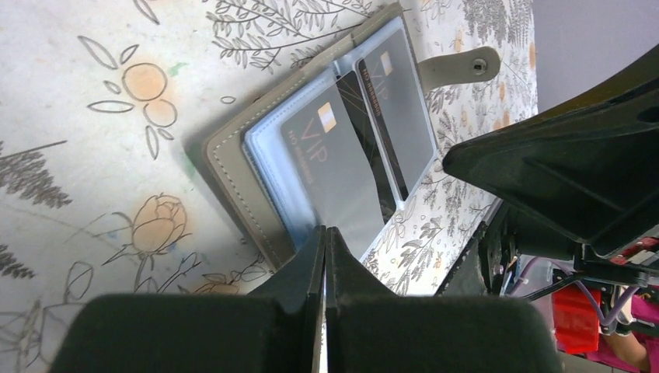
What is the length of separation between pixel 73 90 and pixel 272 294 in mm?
75

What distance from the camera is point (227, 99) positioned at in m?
0.122

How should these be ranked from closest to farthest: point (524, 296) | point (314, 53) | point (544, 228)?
point (314, 53) → point (544, 228) → point (524, 296)

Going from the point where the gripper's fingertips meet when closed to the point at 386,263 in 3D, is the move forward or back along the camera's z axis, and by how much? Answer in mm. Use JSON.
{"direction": "forward", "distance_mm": 60}

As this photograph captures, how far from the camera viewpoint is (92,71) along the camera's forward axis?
0.090 m

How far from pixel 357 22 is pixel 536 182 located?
0.123 m

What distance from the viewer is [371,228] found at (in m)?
0.178

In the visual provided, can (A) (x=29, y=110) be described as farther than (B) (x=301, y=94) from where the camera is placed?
No

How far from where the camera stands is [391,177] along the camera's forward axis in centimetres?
18.6

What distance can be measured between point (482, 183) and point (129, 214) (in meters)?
0.154

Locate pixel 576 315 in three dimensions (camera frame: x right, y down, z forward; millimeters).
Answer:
(515, 262, 695)

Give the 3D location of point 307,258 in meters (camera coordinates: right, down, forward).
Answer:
(-0.007, 0.021, 0.102)

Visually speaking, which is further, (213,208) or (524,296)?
(524,296)

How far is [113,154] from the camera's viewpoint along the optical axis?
9.5cm

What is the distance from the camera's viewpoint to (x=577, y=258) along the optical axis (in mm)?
345

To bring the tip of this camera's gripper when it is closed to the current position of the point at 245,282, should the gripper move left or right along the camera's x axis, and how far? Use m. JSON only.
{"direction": "left", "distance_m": 0.031}

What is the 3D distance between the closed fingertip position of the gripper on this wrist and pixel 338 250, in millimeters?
40

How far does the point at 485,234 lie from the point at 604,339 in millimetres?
1397

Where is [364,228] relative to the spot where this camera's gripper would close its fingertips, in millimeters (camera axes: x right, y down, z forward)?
(20, 1, 24)

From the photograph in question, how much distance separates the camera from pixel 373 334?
3.1 cm

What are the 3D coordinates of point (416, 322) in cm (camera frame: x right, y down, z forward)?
(0.8, 1.3, 3.2)

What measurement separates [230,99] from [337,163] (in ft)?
0.176

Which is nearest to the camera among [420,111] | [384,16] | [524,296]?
[384,16]

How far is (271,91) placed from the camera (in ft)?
0.415

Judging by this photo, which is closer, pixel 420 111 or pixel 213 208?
pixel 213 208

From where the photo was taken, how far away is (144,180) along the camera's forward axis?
0.102 m

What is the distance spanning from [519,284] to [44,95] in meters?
0.519
